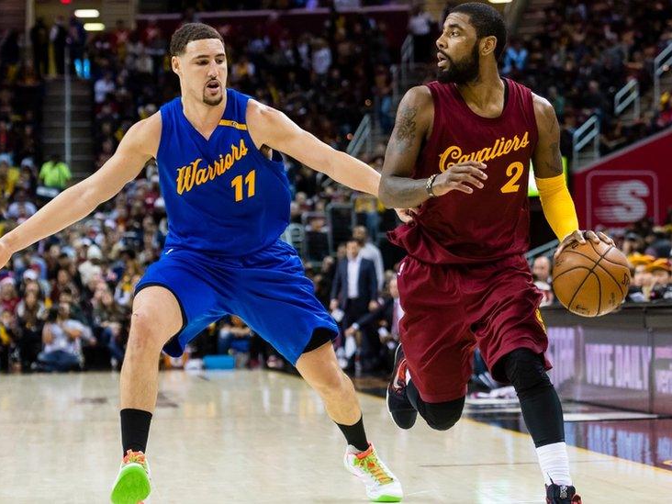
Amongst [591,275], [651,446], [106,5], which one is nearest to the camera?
[591,275]

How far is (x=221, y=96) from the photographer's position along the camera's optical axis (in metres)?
5.54

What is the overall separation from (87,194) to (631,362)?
5.89 metres

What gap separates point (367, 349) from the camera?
16.6 meters

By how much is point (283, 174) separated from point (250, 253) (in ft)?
1.36

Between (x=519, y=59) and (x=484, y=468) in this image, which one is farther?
(x=519, y=59)

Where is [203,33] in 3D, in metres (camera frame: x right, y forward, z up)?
(-0.61, 5.51, 1.01)

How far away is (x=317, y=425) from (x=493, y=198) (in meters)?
4.62

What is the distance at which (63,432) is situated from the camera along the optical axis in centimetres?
901

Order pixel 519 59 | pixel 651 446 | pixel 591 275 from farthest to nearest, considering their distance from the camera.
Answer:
pixel 519 59
pixel 651 446
pixel 591 275

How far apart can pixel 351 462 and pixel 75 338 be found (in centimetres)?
1226

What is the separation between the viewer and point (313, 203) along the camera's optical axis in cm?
2142

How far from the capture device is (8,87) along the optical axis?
1036 inches

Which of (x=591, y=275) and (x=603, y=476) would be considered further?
(x=603, y=476)

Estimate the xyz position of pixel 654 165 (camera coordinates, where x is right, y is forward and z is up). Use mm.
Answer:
(5908, 22078, 1603)

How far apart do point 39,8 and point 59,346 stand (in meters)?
15.0

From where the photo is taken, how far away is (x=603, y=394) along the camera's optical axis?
1047 centimetres

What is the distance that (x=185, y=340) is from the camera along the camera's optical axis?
554 cm

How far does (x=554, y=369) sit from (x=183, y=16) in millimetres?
19784

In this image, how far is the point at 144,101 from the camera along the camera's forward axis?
2580 cm

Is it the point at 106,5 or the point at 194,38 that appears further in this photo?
the point at 106,5

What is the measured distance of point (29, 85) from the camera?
26349mm

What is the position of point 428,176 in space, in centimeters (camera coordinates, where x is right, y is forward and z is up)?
(39, 506, 32)
